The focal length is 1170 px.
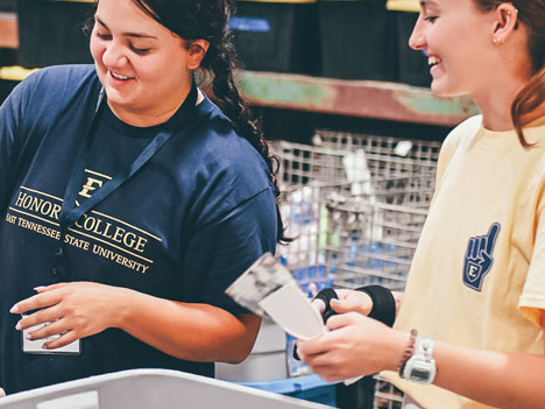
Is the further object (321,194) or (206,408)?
(321,194)

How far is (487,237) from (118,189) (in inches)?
22.0

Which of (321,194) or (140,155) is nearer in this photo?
(140,155)

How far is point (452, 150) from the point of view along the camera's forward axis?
1789 mm

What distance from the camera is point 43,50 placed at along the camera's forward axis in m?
4.53

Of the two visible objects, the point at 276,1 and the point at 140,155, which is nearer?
the point at 140,155

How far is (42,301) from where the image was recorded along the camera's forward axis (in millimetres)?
1632

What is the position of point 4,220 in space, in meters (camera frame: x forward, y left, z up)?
(1.89, 0.44, -0.03)

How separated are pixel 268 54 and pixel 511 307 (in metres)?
2.69

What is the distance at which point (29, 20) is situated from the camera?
455cm

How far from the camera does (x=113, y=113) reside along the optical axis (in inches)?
73.2

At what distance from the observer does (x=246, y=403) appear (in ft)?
5.05

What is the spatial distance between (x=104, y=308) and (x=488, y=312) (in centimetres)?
53

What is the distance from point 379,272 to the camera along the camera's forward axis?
9.30 ft

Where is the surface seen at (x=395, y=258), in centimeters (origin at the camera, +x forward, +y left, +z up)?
(275, -28, -12)

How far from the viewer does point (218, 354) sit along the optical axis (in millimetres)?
1796

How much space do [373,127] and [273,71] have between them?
890 millimetres

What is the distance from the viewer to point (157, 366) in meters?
1.85

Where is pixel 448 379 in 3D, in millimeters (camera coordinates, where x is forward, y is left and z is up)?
(1464, -210, -210)

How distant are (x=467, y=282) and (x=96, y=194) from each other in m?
0.57

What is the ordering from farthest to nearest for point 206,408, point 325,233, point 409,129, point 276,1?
point 409,129, point 276,1, point 325,233, point 206,408

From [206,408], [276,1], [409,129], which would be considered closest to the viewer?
[206,408]

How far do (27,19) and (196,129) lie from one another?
115 inches
